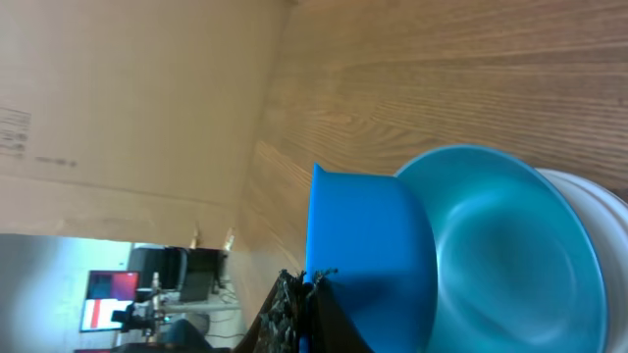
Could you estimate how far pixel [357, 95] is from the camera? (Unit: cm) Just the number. 51.3
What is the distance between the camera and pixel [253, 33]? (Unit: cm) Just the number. 85.2
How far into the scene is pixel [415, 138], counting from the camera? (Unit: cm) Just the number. 38.6
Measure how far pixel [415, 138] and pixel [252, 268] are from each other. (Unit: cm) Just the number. 55.9
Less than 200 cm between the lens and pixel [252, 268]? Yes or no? Yes.
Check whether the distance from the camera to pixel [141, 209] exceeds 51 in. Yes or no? No.
